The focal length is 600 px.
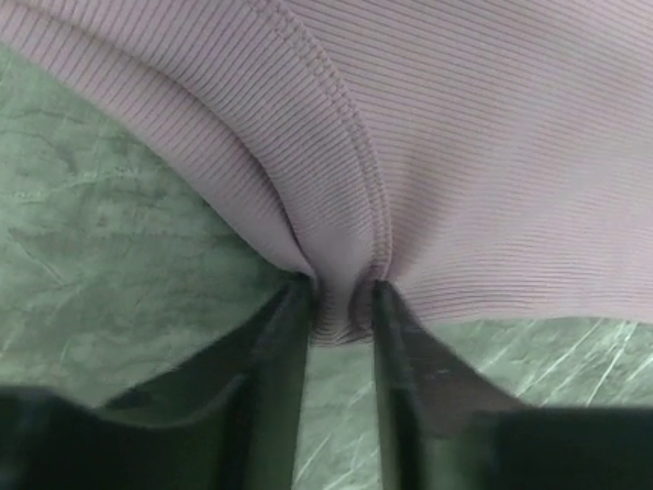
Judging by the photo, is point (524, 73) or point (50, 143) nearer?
point (50, 143)

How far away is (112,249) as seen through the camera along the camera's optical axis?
13.1cm

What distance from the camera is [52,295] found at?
13.3 centimetres

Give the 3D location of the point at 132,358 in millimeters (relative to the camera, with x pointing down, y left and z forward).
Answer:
(28, 47, 149)

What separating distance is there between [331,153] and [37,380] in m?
0.087

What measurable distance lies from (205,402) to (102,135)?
0.199ft

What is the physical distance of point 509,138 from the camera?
0.148 metres

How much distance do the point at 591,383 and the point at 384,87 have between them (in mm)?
167

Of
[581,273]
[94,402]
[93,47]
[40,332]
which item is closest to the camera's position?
[94,402]

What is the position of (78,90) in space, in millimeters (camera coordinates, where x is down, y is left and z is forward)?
(-28, 45, 109)

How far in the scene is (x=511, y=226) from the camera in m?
0.166

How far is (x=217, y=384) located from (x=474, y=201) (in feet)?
0.296

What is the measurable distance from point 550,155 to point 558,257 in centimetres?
3.9

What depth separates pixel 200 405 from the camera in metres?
0.082

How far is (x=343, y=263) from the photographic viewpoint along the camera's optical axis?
0.469ft

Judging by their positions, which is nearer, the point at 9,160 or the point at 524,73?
the point at 9,160

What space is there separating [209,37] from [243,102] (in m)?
0.014

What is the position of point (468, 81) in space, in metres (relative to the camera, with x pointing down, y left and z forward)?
(-0.038, -0.033, 0.135)

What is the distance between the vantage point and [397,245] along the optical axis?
15.1cm

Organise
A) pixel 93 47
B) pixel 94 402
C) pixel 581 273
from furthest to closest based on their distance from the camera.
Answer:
pixel 581 273, pixel 93 47, pixel 94 402

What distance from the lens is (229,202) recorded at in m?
0.130

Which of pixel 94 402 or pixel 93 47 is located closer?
pixel 94 402

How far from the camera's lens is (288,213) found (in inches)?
5.35
